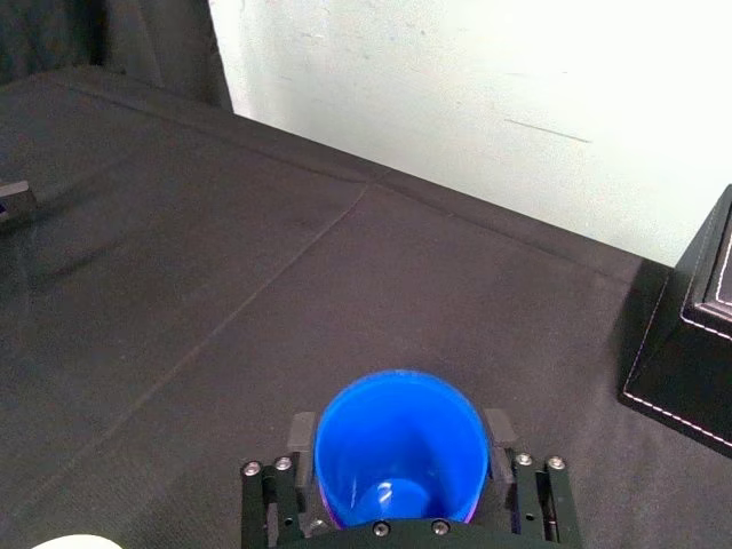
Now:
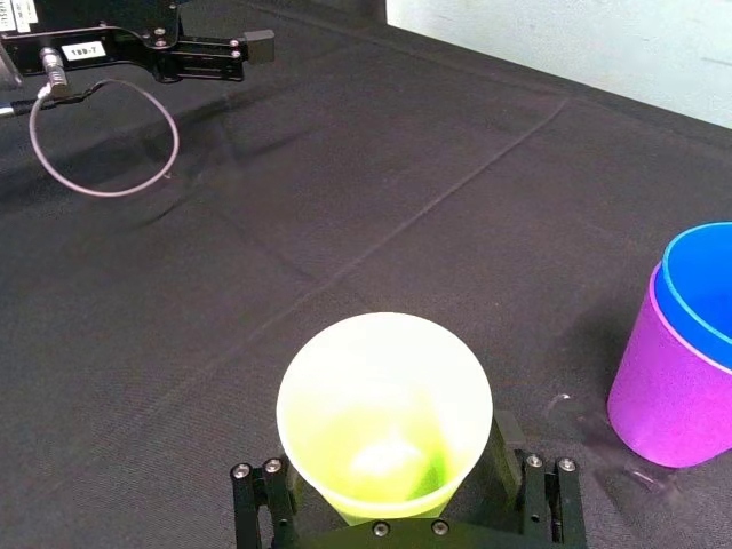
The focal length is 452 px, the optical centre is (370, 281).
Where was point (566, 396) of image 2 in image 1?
[320, 526]
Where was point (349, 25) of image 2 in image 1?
[175, 110]
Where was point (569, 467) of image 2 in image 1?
on the gripper
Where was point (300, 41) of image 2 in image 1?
[122, 132]
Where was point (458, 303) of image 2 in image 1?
[233, 435]
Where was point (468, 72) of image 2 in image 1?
[283, 160]
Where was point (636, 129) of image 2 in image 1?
[426, 214]
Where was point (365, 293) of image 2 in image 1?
[144, 436]
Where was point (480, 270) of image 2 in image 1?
[261, 393]
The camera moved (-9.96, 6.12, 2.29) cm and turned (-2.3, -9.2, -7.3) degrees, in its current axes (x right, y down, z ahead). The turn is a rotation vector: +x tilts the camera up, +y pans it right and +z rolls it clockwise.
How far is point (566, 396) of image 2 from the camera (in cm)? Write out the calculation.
Same point in image 1: (320, 526)
Lens distortion: small
Corrected for the turn = (320, 526) rotated by (2.3, 9.2, 7.3) degrees = (364, 497)
Disparity in x = 364 − 566 = -202 px
Pixels from centre = 364 − 370 = -6 px
Depth = (focal length × move right − pixels from centre × move ahead) ÷ disparity = (452 × (-9.96) − (-6) × 2.29) ÷ (-202) = (-4501.92 − (-13.74)) ÷ (-202) = -4488.18 ÷ (-202) = 22.2 cm
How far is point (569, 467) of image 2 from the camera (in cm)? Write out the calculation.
Same point in image 1: it moves with the camera, so can't triangulate
Depth ≈ 14.8 cm
